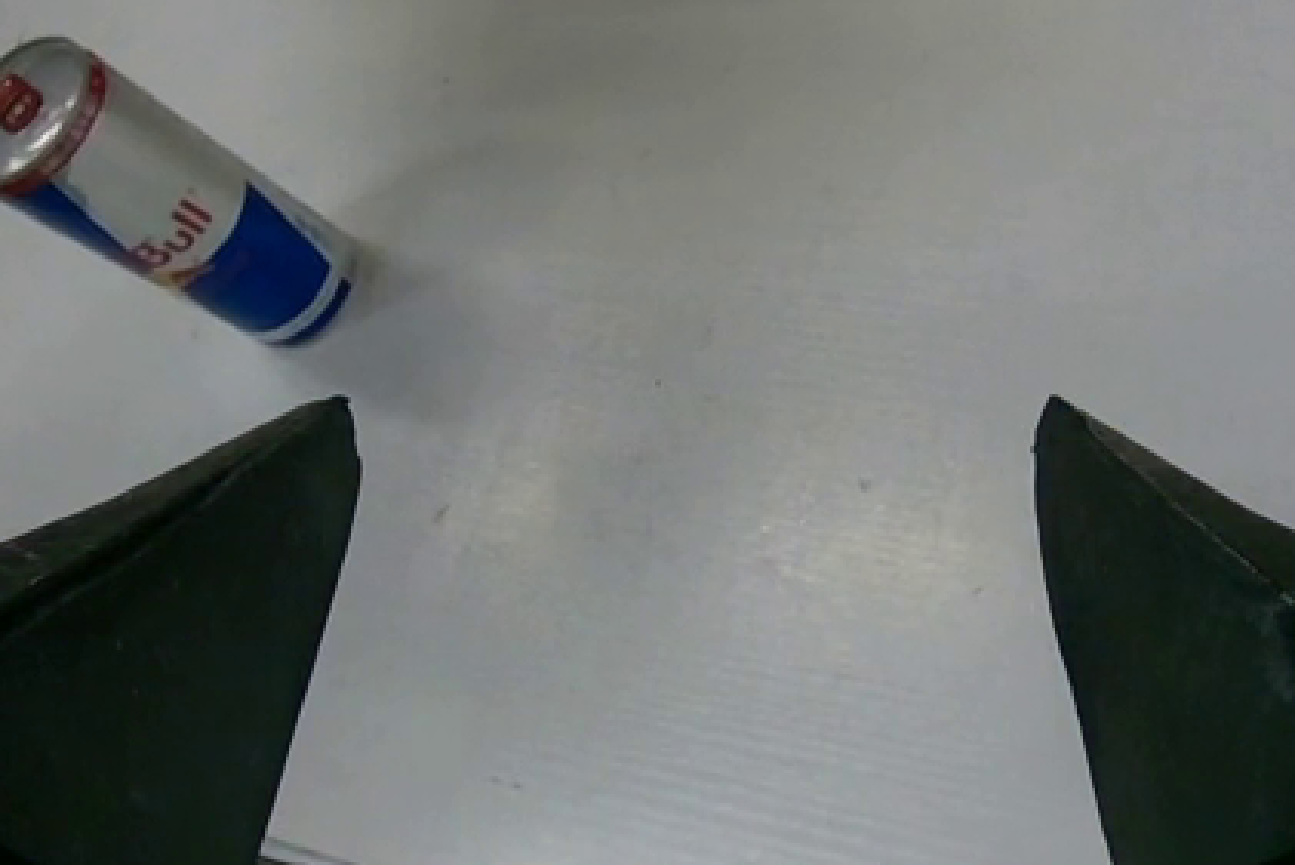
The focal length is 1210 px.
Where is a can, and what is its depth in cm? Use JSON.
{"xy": [161, 201], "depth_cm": 38.1}
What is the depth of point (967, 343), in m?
0.363
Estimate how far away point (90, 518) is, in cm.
10.5
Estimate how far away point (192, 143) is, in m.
0.392
